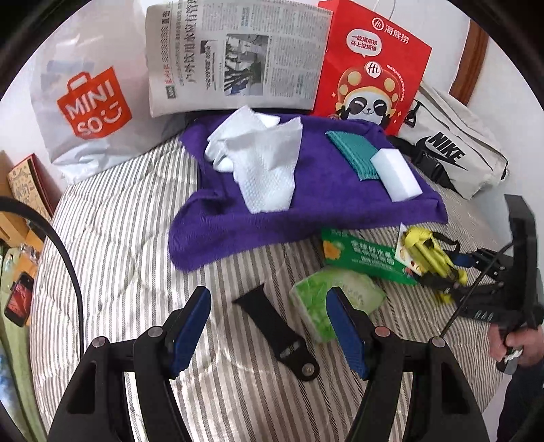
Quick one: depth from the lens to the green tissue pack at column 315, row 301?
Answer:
14.9 cm.
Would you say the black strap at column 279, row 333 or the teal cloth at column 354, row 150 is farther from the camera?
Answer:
The teal cloth.
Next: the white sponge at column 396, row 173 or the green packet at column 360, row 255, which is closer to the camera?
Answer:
The green packet.
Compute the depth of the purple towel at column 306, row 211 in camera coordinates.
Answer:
18.5 cm.
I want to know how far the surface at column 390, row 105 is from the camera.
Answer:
30.9 cm.
